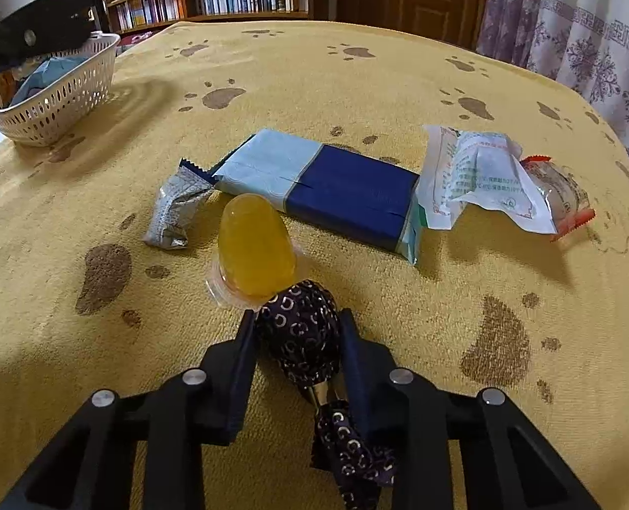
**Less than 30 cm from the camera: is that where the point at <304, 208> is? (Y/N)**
Y.

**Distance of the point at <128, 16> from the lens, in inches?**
55.6 in.

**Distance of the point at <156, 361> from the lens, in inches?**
4.6 in.

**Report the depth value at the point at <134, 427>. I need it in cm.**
6.0 cm.

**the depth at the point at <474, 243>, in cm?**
15.7 cm.

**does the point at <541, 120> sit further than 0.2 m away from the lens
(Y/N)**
Y.

